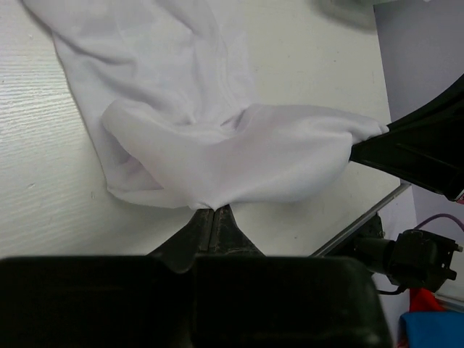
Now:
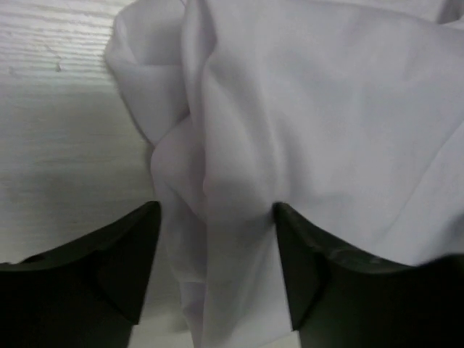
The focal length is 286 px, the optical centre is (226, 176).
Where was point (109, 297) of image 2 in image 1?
on the gripper
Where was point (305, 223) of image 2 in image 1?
on the gripper
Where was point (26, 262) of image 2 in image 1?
on the gripper
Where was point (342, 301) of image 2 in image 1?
on the gripper
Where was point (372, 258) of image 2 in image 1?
on the gripper
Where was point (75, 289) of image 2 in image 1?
on the gripper
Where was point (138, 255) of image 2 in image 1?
on the gripper
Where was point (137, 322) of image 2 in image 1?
on the gripper
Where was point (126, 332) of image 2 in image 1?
on the gripper
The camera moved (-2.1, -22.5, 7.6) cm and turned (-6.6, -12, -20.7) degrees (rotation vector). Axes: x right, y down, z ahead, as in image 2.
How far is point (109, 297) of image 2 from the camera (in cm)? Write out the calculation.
Match in image 1: it moves with the camera, so can't triangulate
Depth ≈ 8.9 cm
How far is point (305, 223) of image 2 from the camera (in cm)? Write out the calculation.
Match in image 1: it moves with the camera, so can't triangulate
Depth ≈ 11.0 cm
